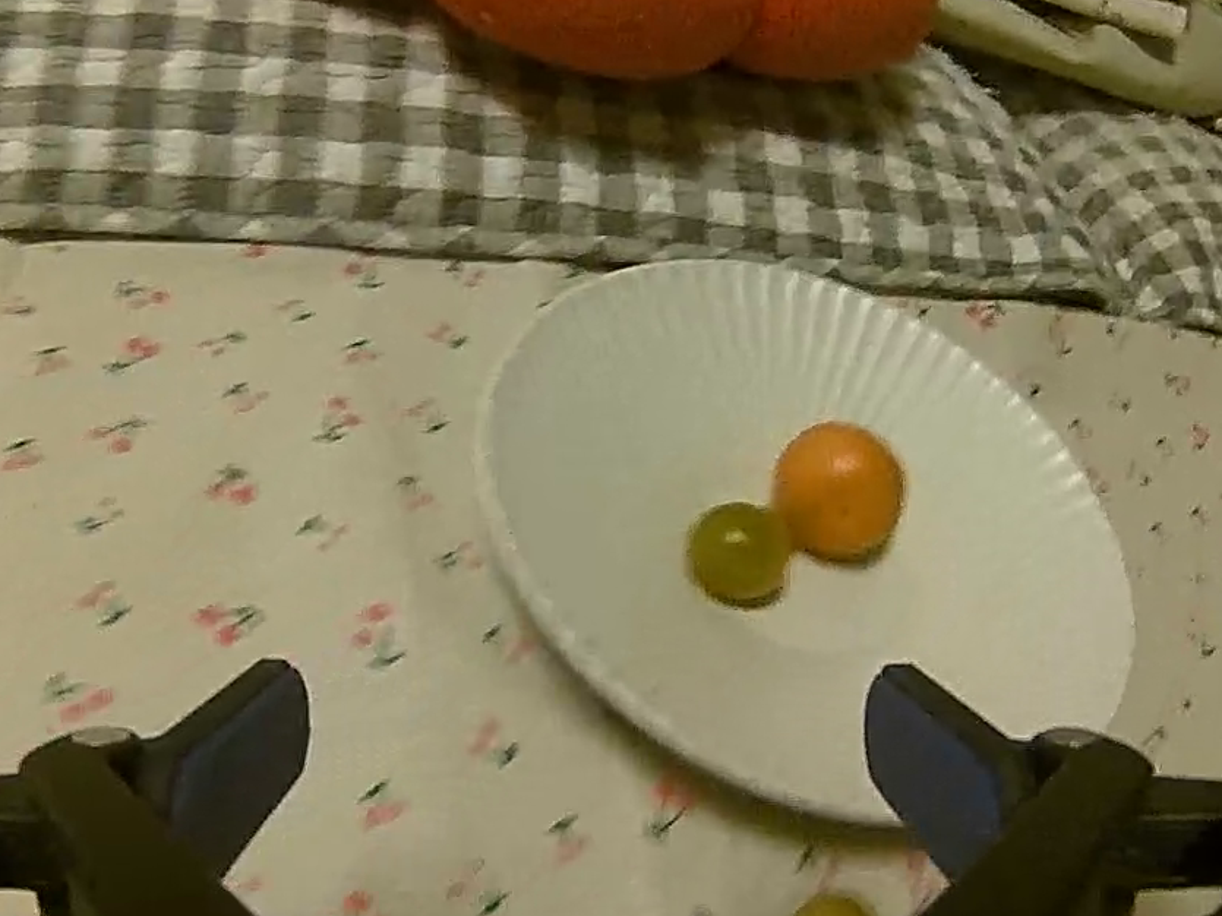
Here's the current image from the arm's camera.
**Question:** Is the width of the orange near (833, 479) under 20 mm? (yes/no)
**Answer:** No.

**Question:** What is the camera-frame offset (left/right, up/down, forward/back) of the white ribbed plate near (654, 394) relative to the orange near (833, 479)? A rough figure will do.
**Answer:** Left: 55 mm, up: 27 mm, forward: 24 mm.

